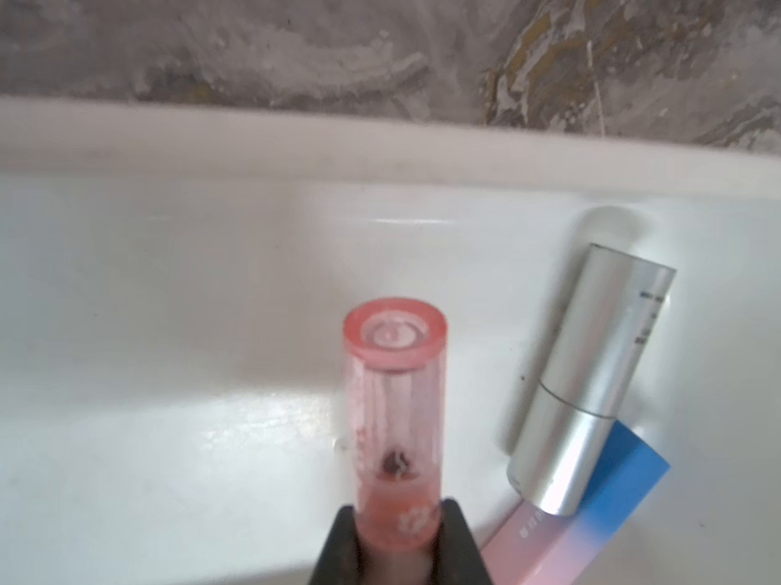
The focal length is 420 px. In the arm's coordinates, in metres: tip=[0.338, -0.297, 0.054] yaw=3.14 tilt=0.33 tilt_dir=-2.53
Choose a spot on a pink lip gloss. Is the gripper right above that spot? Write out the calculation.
Pink lip gloss: pixel (402, 480)
Going straight down, the gripper lands at: (397, 519)
Offset right in the image ≈ -0.003 m
Offset up in the image ≈ 0.021 m
Image right, in the arm's axes = (cos(yaw), sin(yaw)) = (cos(3.14), sin(3.14)) = (-1.000, 0.002)
Image up, in the arm's axes = (-sin(yaw), cos(yaw)) = (-0.002, -1.000)
Move = offset right · image right + offset up · image up = -0.003 · (-1.000, 0.002) + 0.021 · (-0.002, -1.000) = (0.003, -0.021) m
Target = tip + move = (0.338, -0.297) + (0.003, -0.021) = (0.341, -0.318) m
Length of the move = √(0.003² + (-0.021)²) = 0.021 m
Lined up (within 0.02 m)? 0.021 ≥ 0.02, so no
